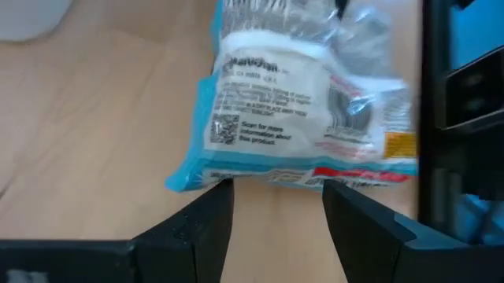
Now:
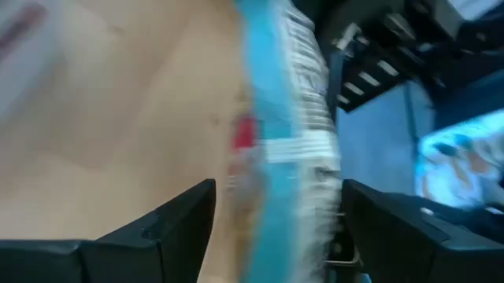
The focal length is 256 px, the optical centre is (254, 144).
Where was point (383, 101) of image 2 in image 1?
out of view
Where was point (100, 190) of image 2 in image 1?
[162, 61]
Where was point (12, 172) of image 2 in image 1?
[80, 46]
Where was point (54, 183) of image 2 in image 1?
[118, 55]
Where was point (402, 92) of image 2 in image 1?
out of view
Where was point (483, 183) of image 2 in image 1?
out of view
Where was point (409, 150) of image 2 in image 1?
out of view
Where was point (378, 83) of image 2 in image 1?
out of view
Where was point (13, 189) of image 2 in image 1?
[83, 60]
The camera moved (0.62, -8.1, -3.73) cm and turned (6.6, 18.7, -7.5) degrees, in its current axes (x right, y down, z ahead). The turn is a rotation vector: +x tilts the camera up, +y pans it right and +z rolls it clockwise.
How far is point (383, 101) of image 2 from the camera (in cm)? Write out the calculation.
Match in image 1: out of view, so can't triangulate
Depth by eye ~ 211.7 cm
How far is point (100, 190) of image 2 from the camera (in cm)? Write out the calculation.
Match in image 1: (162, 61)
Lens distortion: small
Corrected for the turn = (162, 61) rotated by (-6.6, -18.7, 7.5) degrees = (70, 62)
Disparity in y = 62 - 190 = -128 px
Pixels from centre = 62 - 144 = -82 px
Depth = (focal length * move down - pixels from centre * move ahead) / disparity = (256 * (-8.1) - (-82) * (-3.73)) / (-128) = (-2073.6 - 305.86) / (-128) = -2379.46 / (-128) = 18.6 cm
